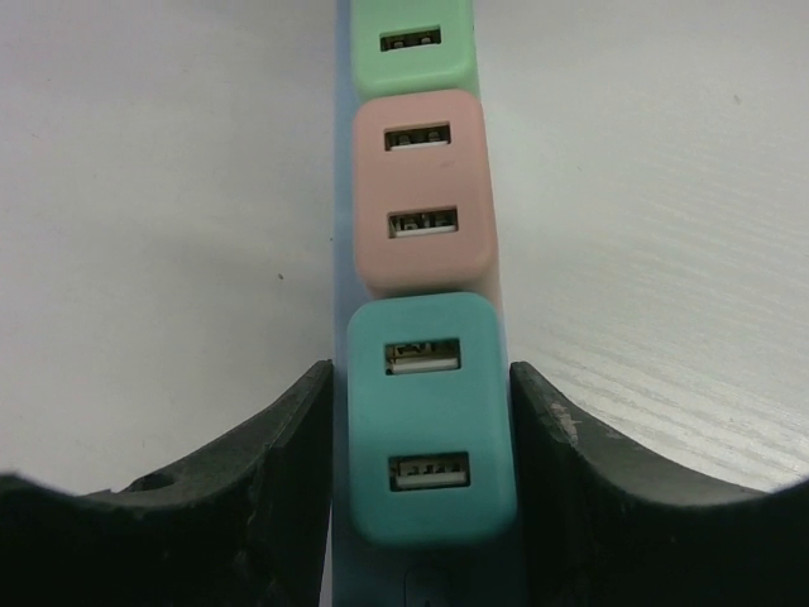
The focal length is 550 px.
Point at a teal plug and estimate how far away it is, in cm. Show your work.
Pixel: (431, 468)
Endpoints: (418, 298), (437, 545)
Size in pixels = √((437 − 418)² + (545 − 298)²) = 248 px
Real size ≈ 4.1 cm
Depth = focal length × real size / size in pixels = 550 × 4.1 / 248 = 9.1 cm
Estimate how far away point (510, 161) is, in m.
0.182
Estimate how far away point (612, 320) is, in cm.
16.1
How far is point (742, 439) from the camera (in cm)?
14.7
